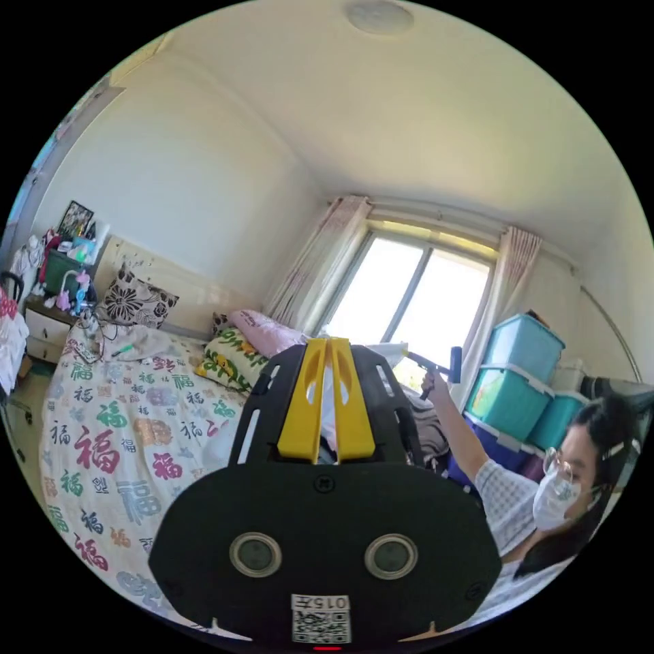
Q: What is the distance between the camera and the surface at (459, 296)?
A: 172 centimetres.
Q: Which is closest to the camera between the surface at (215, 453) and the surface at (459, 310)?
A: The surface at (215, 453).
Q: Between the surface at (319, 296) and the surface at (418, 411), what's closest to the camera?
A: The surface at (418, 411).
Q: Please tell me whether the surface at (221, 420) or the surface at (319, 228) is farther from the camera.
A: The surface at (319, 228).
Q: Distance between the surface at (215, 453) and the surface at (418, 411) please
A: 133 centimetres.
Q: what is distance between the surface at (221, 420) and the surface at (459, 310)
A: 226 centimetres.
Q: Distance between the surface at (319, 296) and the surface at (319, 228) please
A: 102 centimetres.
